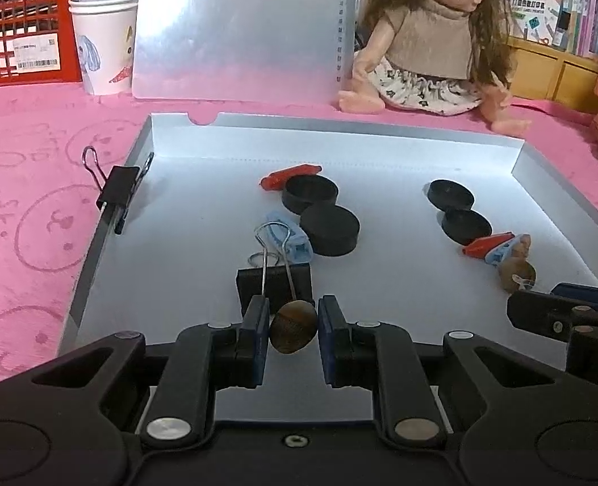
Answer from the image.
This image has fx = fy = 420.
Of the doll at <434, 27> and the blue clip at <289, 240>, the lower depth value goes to the blue clip.
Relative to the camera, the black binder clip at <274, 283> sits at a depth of 0.188 m.
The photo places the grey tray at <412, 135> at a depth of 0.303 m.
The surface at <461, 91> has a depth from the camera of 0.432 m.
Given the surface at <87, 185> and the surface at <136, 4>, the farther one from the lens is the surface at <136, 4>.
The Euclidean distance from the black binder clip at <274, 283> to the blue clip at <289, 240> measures 0.034 m.
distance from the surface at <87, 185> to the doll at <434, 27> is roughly 0.363 m
